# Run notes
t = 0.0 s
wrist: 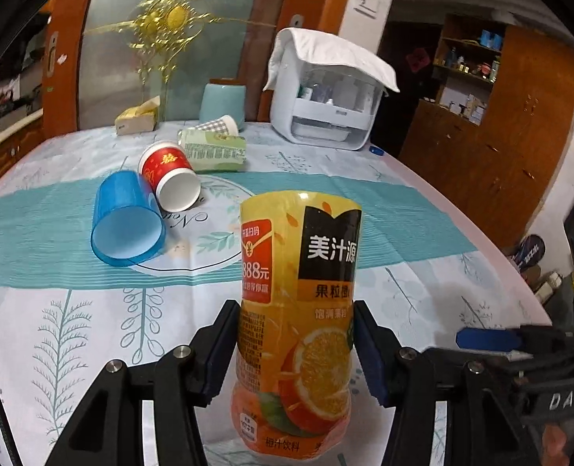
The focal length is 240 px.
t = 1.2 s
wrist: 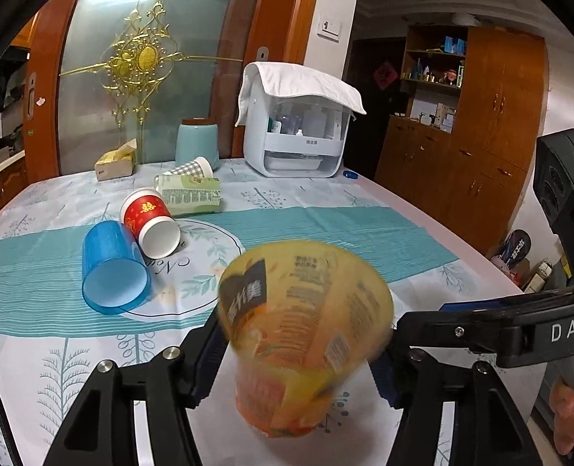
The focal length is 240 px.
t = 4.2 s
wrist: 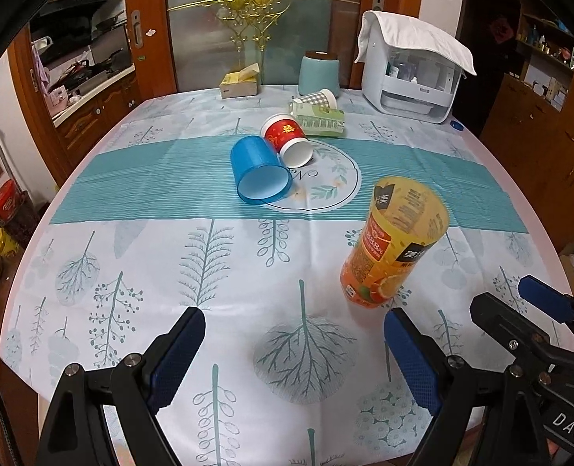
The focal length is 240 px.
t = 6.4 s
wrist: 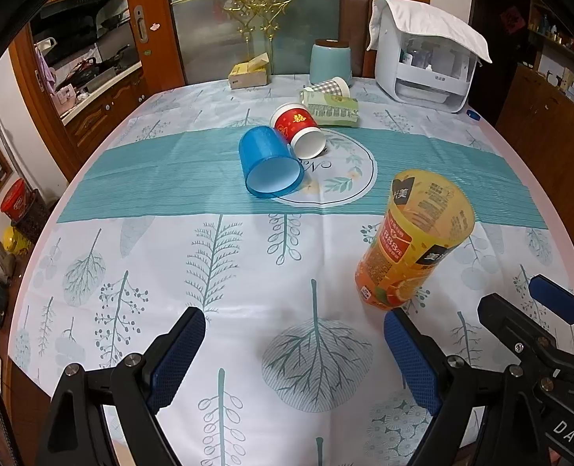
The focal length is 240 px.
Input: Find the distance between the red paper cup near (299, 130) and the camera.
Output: ~31.7 centimeters
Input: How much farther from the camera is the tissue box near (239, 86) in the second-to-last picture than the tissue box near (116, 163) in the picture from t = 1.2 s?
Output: 10.5 centimeters
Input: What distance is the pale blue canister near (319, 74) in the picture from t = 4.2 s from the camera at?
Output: ~52.8 centimeters
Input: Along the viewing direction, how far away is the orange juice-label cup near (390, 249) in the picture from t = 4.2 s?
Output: ~16.1 centimeters
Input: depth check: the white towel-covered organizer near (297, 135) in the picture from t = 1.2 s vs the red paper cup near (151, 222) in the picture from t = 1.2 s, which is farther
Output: The white towel-covered organizer
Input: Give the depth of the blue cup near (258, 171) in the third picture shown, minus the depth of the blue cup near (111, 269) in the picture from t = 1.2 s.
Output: 11.8 centimeters
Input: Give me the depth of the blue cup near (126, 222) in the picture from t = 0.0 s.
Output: ~17.4 centimeters
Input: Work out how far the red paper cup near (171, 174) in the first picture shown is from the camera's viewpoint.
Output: ~23.2 centimeters
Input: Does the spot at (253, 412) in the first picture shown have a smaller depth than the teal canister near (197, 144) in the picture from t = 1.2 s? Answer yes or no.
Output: Yes
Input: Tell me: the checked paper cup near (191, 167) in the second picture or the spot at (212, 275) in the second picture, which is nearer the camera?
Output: The spot at (212, 275) in the second picture
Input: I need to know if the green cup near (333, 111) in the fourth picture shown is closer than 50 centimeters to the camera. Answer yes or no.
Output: Yes
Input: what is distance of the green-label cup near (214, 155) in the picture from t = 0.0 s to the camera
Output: ~33.3 centimeters
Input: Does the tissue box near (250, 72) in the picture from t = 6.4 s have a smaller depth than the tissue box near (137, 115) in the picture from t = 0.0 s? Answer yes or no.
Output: No
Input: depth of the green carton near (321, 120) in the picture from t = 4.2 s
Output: ~40.7 centimeters
